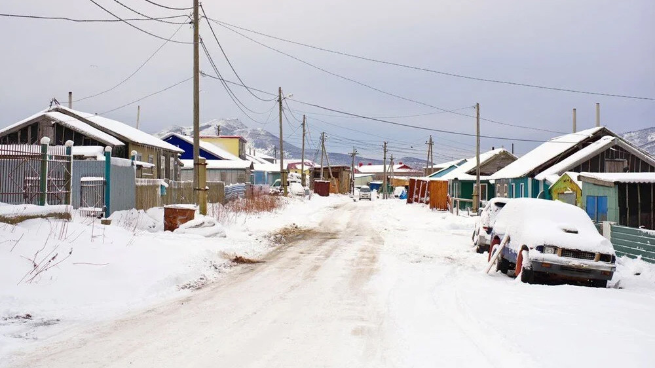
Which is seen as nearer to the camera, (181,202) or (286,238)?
(286,238)

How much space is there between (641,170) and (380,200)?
33.0m

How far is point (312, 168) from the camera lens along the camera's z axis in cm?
7012

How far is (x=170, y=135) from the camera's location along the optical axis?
206 ft

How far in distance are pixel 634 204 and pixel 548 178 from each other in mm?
10041

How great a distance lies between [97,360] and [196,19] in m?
16.5

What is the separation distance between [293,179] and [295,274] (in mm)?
63996

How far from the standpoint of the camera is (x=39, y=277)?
8.15 m

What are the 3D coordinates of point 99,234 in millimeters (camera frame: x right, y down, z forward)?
(-5154, 1146, 11070)

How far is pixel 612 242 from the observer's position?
1379cm

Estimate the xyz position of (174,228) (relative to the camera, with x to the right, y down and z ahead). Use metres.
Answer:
(-5.09, 1.47, 16.31)

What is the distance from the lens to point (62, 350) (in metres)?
5.45

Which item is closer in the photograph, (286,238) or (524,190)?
(286,238)

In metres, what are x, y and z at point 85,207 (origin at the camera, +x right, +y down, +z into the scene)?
(-7.72, 0.76, 15.65)

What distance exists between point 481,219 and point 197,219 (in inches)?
373

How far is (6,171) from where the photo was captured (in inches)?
569

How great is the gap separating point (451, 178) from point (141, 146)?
26415 millimetres

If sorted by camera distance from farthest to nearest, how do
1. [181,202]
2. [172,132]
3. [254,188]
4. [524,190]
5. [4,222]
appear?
1. [172,132]
2. [254,188]
3. [524,190]
4. [181,202]
5. [4,222]

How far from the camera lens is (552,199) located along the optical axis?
2459cm

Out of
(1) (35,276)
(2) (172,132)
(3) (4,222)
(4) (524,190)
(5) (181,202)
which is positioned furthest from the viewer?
(2) (172,132)

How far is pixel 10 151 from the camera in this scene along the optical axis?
40.9ft

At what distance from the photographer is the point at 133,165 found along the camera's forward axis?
18094 mm
